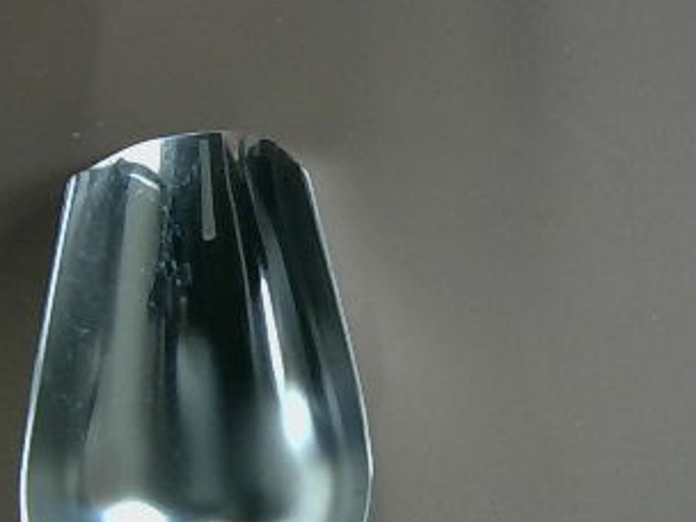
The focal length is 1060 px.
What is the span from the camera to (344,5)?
0.316 meters

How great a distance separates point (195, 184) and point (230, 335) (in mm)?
45

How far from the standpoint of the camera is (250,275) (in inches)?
12.17

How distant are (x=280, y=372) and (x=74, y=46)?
0.118 meters

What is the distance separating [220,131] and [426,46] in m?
0.067

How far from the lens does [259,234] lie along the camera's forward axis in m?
0.309

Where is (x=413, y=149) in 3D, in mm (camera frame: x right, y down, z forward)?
(20, -34, 318)

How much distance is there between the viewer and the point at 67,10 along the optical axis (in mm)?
327

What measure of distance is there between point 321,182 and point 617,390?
110mm

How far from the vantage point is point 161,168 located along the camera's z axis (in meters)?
0.315

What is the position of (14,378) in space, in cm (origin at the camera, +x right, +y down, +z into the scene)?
(-10.3, 3.6, 34.2)

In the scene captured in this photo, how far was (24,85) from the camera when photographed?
0.331 meters

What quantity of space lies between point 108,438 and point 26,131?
9.8 centimetres

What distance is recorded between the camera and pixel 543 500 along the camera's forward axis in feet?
1.067

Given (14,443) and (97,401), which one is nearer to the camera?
(97,401)

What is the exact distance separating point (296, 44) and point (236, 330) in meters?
0.087

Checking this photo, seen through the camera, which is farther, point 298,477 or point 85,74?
point 85,74

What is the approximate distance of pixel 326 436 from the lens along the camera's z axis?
30.1cm

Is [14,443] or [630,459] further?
[14,443]

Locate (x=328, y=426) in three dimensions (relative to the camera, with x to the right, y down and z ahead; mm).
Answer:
(-5, 46, 300)

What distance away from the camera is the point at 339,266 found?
0.325 m
